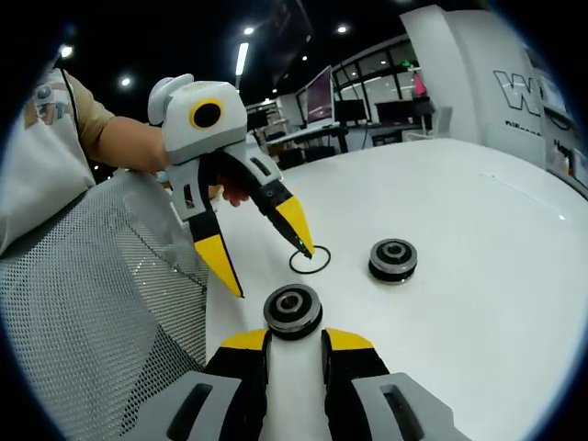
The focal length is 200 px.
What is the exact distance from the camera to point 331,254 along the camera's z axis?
0.651 feet

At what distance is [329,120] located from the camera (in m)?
0.631

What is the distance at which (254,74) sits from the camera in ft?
9.764

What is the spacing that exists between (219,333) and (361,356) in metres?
0.120

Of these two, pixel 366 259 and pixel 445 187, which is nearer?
pixel 366 259

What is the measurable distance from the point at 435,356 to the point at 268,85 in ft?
16.645

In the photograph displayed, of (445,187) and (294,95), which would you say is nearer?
(445,187)

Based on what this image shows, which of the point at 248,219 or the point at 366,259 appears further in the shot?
the point at 248,219

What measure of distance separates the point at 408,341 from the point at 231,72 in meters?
4.172

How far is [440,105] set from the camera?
1.329 meters

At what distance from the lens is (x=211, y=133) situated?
5.43 inches

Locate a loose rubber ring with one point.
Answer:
(310, 259)

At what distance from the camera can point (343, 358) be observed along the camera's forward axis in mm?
74

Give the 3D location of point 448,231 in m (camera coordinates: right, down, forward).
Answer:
(0.177, -0.003, 0.175)

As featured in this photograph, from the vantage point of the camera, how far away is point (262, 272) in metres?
0.199

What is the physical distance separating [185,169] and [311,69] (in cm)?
473.6

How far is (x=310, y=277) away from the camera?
178 mm

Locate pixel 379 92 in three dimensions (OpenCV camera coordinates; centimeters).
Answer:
(162.5, -275.0, 278.9)
